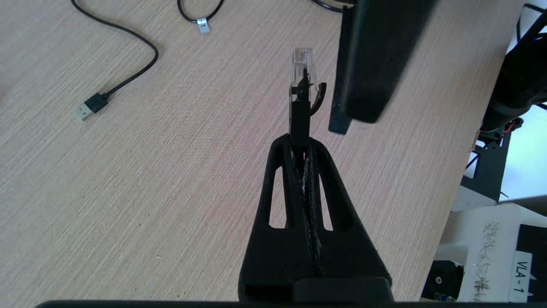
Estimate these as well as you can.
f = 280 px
Report the depth value at the USB lead at pixel (x=92, y=106).
Answer:
10.3 inches
Depth estimate for the spot at (x=434, y=174), please.
Answer:
12.1 inches
By how much does the camera's distance to the spot at (x=477, y=68) exceed its distance to the spot at (x=80, y=291)?
Answer:
5.3 inches
